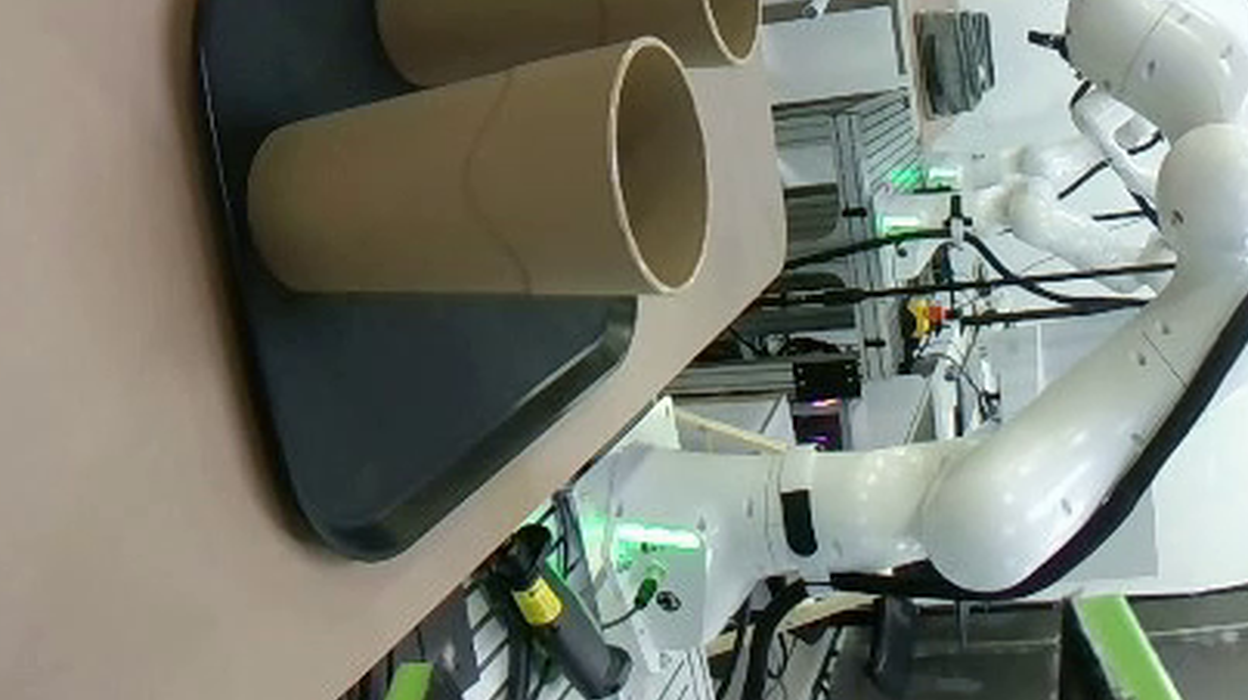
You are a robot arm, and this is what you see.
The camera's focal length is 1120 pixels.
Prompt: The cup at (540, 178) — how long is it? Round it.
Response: 17 centimeters

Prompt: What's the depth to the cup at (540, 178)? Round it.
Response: 34 centimeters

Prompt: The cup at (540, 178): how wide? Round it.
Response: 7 centimeters

